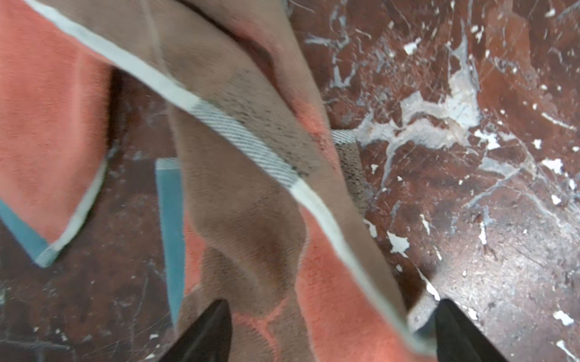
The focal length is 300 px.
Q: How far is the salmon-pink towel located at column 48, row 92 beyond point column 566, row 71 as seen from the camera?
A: 0.074 meters behind.
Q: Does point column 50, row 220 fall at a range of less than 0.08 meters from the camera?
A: no
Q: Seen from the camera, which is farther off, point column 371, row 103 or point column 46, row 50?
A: Point column 46, row 50 is the more distant one.
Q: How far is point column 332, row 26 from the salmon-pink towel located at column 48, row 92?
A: About 0.171 meters.
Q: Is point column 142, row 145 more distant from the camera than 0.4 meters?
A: no
